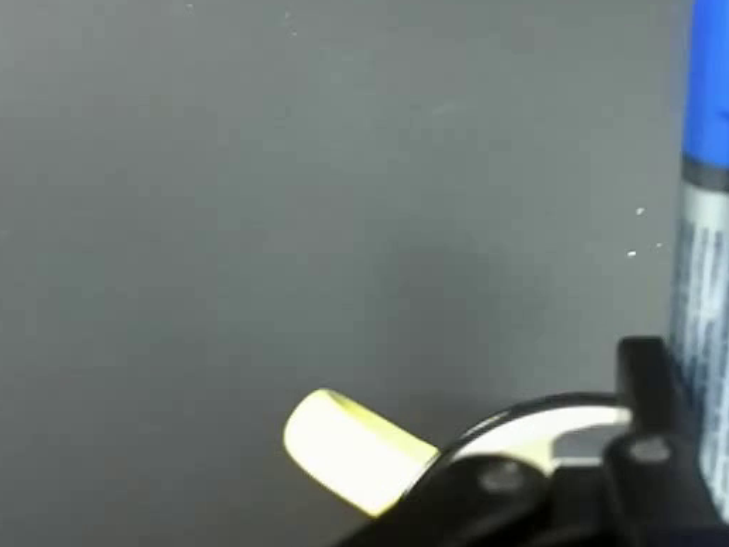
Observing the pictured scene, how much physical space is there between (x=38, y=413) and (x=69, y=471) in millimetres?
18

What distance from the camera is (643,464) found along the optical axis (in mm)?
120

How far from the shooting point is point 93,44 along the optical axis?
0.313 metres

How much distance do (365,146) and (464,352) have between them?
66 millimetres

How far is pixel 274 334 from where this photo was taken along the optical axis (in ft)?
0.990

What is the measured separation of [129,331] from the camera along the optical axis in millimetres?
305

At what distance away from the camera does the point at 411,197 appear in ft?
0.989

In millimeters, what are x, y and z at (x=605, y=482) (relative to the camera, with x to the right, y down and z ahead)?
(28, 25, 119)

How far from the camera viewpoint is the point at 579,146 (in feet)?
0.979

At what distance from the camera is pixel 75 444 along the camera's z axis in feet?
0.998

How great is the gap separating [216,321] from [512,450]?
0.129 m

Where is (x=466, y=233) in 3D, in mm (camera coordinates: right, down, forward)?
(30, -11, 299)

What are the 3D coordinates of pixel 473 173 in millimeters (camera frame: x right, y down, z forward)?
(32, -29, 300)

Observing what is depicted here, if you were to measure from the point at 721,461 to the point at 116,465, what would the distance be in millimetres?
195

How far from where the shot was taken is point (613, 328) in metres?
0.294

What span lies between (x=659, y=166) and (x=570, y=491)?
0.191 m

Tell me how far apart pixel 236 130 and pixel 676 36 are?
0.131 metres

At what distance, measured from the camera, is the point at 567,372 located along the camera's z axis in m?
0.294
